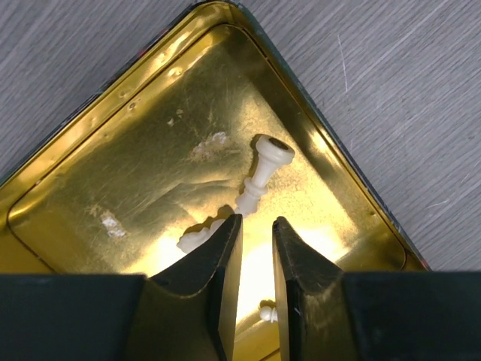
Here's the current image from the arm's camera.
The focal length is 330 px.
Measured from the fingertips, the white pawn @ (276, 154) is 3.6 cm away.
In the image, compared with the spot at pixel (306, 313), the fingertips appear higher.
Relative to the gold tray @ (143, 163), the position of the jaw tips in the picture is lower.
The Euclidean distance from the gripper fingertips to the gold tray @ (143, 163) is 7.0 cm.
